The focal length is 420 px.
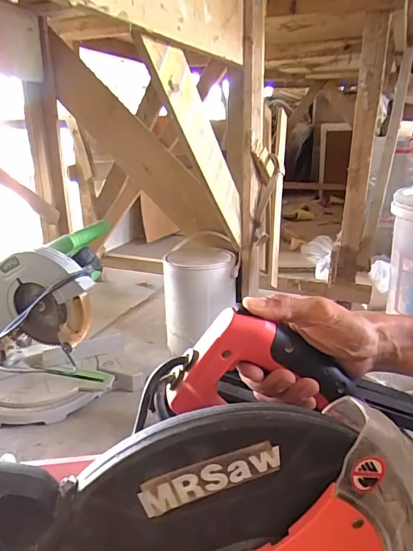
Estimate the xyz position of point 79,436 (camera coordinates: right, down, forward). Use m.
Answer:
(-0.227, 0.288, 0.753)

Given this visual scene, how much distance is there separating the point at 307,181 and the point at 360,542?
107.04 inches

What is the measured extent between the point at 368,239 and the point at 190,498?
99.3cm

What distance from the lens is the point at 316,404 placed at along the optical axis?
35.5 cm

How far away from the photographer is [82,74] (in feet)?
3.41

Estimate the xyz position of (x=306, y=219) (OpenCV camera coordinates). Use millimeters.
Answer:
(542, -306, 2281)

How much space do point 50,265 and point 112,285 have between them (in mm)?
691

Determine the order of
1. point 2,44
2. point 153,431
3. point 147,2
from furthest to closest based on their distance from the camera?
1. point 2,44
2. point 147,2
3. point 153,431

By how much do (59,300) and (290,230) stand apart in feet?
4.25

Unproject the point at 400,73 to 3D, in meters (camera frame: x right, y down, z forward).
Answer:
(0.581, -0.604, 1.254)

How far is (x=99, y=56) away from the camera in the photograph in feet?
5.01

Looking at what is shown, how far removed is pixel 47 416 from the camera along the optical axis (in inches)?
30.43

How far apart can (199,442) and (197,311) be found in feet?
2.31

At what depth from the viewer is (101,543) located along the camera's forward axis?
25.8cm

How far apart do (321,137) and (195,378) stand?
259.8cm

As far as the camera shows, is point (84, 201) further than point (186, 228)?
Yes

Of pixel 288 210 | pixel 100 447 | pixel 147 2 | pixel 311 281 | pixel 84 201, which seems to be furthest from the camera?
pixel 288 210

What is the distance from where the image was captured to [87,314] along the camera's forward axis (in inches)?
31.34

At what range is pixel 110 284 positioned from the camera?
4.802ft

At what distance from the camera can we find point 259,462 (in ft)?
0.85

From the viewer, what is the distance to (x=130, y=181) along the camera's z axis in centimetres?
110.2

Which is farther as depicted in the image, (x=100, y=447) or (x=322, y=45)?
(x=322, y=45)

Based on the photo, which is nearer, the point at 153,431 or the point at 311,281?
the point at 153,431
